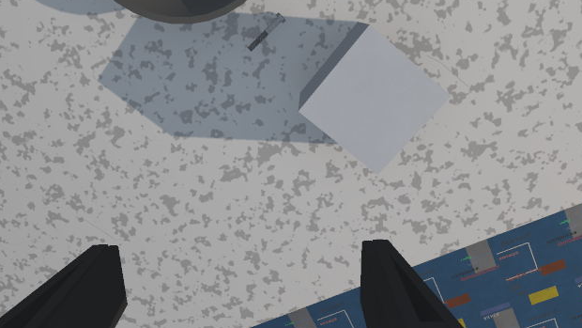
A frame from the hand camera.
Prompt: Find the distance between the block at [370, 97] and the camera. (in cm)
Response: The depth at the block at [370, 97] is 18.7 cm.

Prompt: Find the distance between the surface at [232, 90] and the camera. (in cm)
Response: The depth at the surface at [232, 90] is 23.3 cm.

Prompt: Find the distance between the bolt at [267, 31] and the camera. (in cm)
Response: The depth at the bolt at [267, 31] is 21.9 cm.

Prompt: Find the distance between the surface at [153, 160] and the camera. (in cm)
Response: The depth at the surface at [153, 160] is 24.8 cm.

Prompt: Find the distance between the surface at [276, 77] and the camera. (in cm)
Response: The depth at the surface at [276, 77] is 23.0 cm.

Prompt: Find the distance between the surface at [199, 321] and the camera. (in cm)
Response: The depth at the surface at [199, 321] is 28.2 cm.

